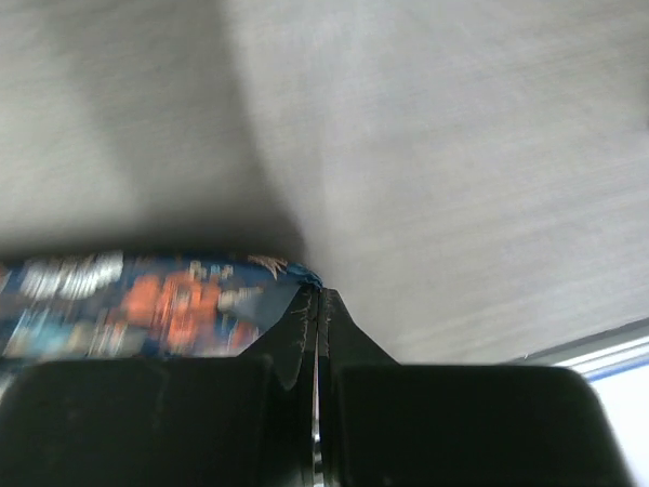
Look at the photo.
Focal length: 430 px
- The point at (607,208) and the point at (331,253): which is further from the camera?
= point at (607,208)
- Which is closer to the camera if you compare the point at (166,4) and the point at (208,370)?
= point at (208,370)
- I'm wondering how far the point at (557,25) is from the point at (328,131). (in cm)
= 7.1
